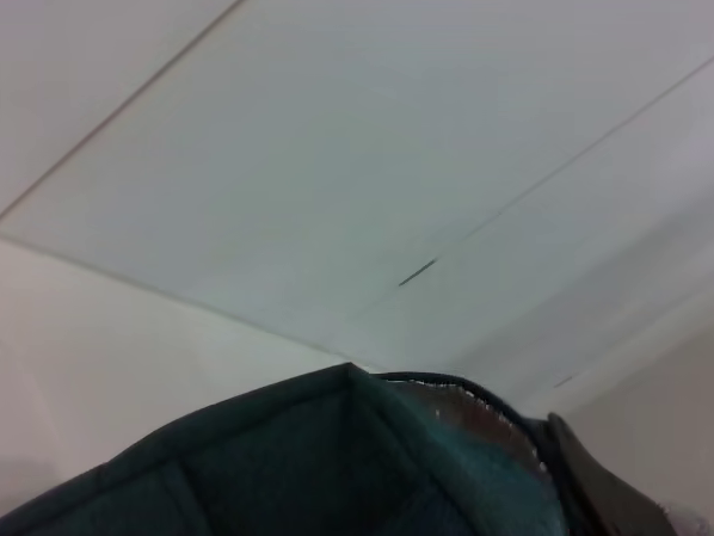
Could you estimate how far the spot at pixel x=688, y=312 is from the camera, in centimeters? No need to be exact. ~135 cm
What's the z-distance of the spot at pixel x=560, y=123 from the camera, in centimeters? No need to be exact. ~60 cm
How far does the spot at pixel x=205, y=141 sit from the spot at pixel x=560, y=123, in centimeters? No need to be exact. ~31 cm
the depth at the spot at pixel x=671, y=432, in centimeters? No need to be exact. ~157 cm
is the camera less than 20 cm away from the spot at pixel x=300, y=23 no
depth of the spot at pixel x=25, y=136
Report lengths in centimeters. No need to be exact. ~37 cm
